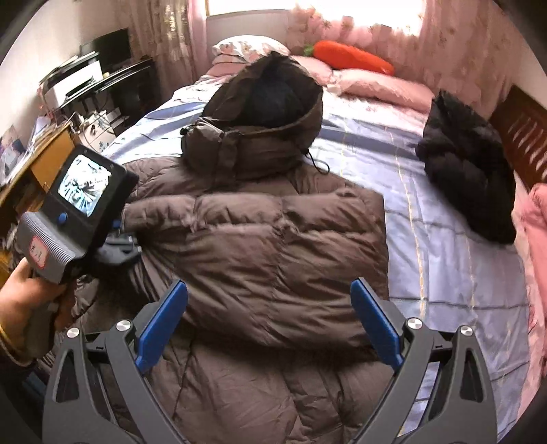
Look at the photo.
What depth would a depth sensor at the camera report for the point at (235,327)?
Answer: 20.5 centimetres
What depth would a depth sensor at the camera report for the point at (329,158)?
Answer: 45.3 centimetres
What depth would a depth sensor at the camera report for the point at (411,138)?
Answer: 52.9 centimetres
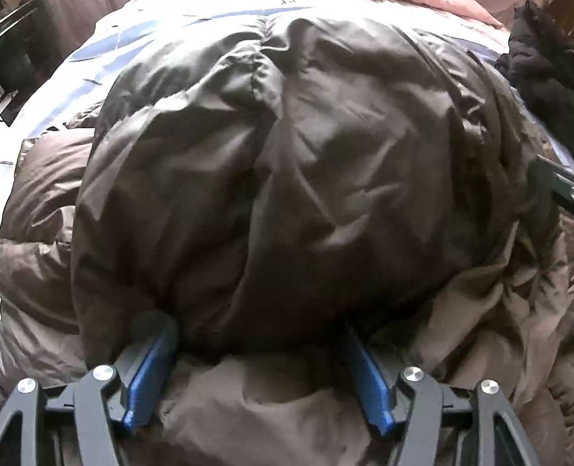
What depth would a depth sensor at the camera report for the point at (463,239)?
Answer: 10.4 centimetres
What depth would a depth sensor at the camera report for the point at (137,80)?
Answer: 10.0 centimetres
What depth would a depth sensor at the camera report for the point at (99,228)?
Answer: 8.5 centimetres
